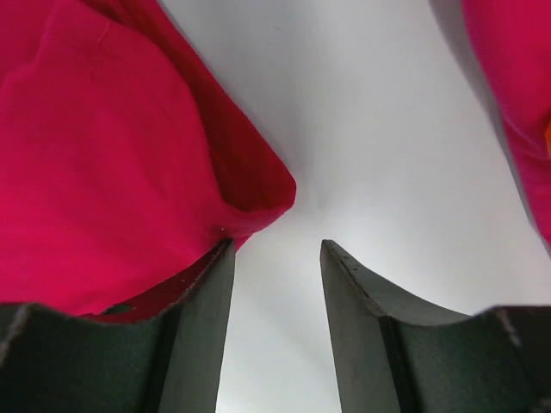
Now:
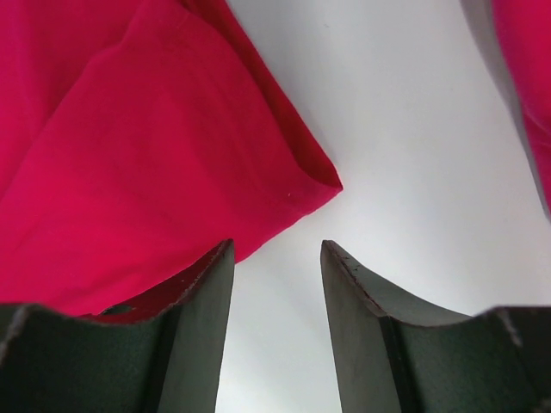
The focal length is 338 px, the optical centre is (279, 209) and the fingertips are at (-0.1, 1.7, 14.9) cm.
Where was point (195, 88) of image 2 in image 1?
[133, 103]
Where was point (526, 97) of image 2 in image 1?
[505, 104]
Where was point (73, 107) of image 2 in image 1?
out of view
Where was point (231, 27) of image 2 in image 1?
[167, 33]
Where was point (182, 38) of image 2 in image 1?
[110, 49]
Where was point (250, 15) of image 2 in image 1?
[187, 19]
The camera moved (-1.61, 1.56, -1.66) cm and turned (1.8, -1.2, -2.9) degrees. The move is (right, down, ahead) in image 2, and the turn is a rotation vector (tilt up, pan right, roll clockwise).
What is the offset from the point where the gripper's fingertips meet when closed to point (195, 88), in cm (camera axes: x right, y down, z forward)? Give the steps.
Same point in image 1: (133, 103)
Lens distortion: small
Without the rotation = (133, 103) rotated by (-1.8, 1.2, 2.9) degrees = (148, 108)
Shift in x = 148 - 195 = -47 px
Pixels from centre = 148 - 279 = -131 px
Depth = (focal length × move right - pixels from centre × move ahead) / shift = (338 × (-1.61) - (-131) × (-1.66)) / (-47) = (-544.18 - 217.46) / (-47) = -761.64 / (-47) = 16.2 cm
Right of the camera = (x - centre x) × depth / focal length = (195 - 279) × 16.2 / 338 = -4.0 cm
Down from the camera = (y - centre y) × depth / focal length = (88 - 209) × 16.2 / 338 = -5.8 cm
Offset = (right, down, depth) - fingertips = (-4.0, -5.8, 16.2) - (-0.1, 1.7, 14.9) = (-3.9, -7.5, 1.3) cm
If I closed now, would that point be between the fingertips? no
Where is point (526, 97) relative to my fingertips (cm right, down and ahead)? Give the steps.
Same point in image 1: (505, 104)
Lens distortion: small
Without the rotation = (505, 104) rotated by (-1.8, 1.2, 2.9) degrees = (518, 126)
Shift in y = 126 - 97 = 29 px
Pixels from centre = 126 - 209 = -83 px
Depth = (focal length × move down - pixels from centre × move ahead) / shift = (338 × 1.56 - (-83) × (-1.66)) / 29 = (527.28 - 137.78) / 29 = 389.5 / 29 = 13.4 cm
Right of the camera = (x - centre x) × depth / focal length = (526 - 279) × 13.4 / 338 = 9.8 cm
Down from the camera = (y - centre y) × depth / focal length = (97 - 209) × 13.4 / 338 = -4.4 cm
Offset = (right, down, depth) - fingertips = (9.8, -4.4, 13.4) - (-0.1, 1.7, 14.9) = (9.9, -6.1, -1.5) cm
If I closed now, would that point be between the fingertips? no
